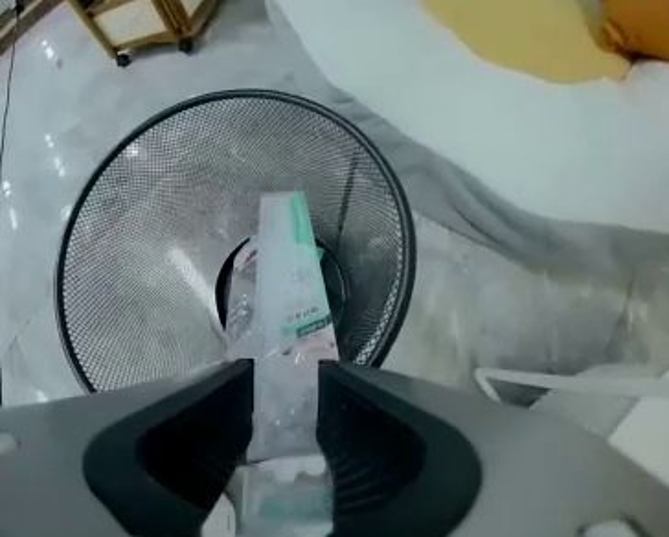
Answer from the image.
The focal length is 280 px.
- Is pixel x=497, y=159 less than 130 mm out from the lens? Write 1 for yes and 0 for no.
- 0
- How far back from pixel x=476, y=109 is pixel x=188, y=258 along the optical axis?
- 127 mm
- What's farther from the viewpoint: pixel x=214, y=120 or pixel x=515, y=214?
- pixel x=515, y=214
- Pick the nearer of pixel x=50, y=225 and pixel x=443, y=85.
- pixel x=443, y=85
